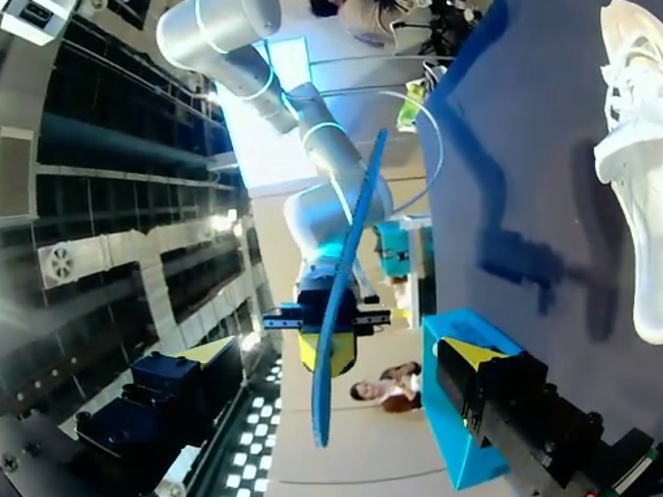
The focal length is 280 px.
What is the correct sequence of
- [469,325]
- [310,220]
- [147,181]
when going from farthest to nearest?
[147,181] > [469,325] > [310,220]

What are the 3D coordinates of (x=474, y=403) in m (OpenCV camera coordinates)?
(0.041, 0.046, 0.063)

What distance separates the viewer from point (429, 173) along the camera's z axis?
0.898 m

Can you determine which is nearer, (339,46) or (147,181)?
(339,46)

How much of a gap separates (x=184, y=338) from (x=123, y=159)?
3.390m

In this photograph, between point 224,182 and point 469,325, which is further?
point 224,182

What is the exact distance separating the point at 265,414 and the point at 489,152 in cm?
599.6

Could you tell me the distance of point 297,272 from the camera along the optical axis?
254.8 centimetres

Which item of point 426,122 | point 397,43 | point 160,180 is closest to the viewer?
point 426,122

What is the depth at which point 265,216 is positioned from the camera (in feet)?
7.788

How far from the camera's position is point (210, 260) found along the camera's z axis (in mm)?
5615

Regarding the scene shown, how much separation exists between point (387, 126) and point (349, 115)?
312 mm

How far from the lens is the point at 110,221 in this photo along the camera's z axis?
312.8 cm

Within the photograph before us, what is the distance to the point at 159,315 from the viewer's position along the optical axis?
4015 millimetres

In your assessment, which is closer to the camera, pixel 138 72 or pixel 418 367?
pixel 418 367

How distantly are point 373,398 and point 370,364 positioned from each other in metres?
0.472

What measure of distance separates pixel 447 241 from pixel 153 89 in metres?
5.472

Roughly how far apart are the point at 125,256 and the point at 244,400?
3899 millimetres

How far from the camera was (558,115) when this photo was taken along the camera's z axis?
0.813 ft

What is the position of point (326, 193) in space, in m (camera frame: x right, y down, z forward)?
(-0.009, -0.090, 0.444)

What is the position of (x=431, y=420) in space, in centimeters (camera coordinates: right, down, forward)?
(27.3, 48.4, 62.2)

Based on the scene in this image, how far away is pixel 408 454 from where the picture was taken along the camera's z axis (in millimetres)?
1664

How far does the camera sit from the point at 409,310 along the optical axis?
1.836 m
